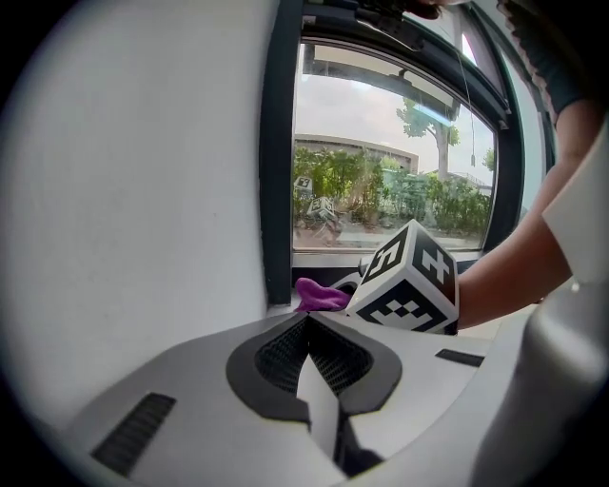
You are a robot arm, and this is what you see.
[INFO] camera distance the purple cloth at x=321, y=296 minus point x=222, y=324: 11.4 centimeters.
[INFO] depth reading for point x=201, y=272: 7.5 centimeters.
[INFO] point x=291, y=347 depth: 7.8 centimeters.
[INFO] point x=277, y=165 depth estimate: 17.4 centimeters.
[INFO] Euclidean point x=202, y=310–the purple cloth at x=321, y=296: 16.5 centimeters.
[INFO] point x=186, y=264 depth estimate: 6.3 centimeters.
